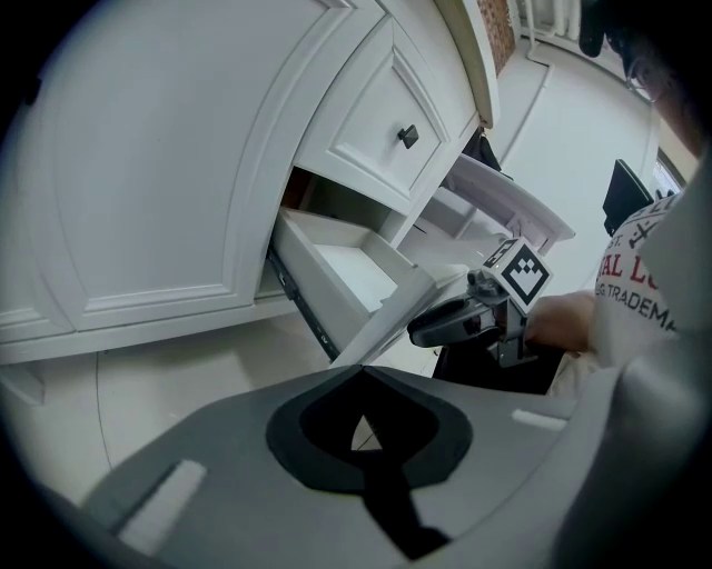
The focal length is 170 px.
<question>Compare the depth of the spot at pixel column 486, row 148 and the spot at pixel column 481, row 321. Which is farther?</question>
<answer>spot at pixel column 486, row 148</answer>
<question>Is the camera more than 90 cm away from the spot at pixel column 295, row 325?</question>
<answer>No.</answer>
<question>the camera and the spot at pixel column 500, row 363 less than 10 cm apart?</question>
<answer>No.</answer>
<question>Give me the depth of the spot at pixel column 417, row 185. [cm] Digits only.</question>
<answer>32.2</answer>
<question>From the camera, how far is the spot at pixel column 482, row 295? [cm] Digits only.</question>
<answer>18.9</answer>
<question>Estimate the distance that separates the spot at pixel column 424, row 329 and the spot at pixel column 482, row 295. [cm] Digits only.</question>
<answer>9.0</answer>
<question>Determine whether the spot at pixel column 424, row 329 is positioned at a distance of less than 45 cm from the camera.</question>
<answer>Yes.</answer>
